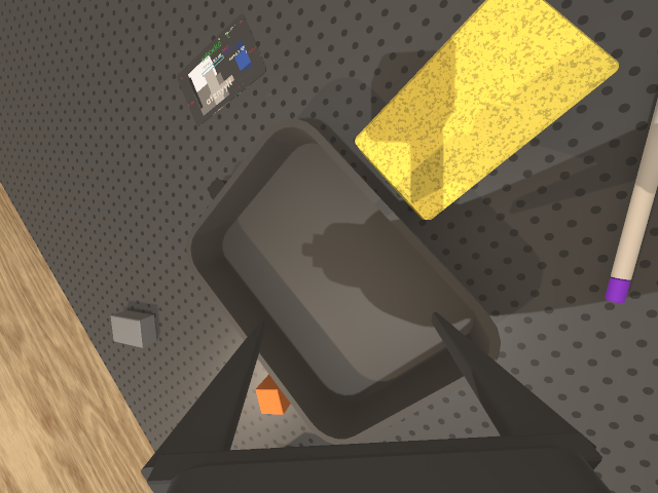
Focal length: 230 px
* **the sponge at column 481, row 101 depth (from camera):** 118 mm
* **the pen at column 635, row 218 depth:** 129 mm
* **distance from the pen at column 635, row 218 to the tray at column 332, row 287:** 185 mm
